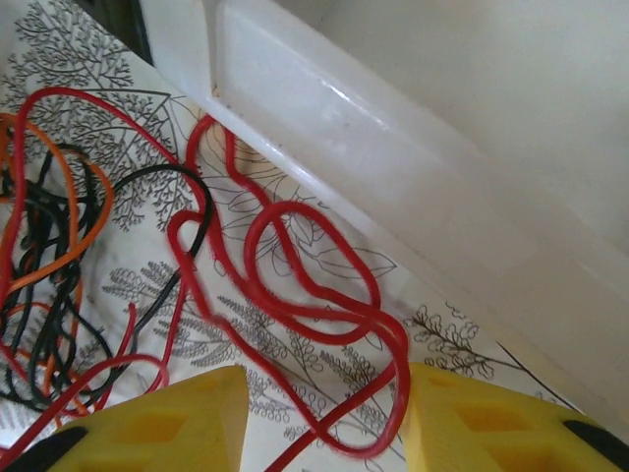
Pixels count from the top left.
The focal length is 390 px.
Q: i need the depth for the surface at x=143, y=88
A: 11 cm, roughly.
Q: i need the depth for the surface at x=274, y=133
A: 7 cm, roughly.
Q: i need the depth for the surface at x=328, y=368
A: 11 cm, roughly.
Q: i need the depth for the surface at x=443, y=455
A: 6 cm, roughly.
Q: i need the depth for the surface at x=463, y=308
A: 7 cm, roughly.
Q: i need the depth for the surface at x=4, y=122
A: 12 cm, roughly.
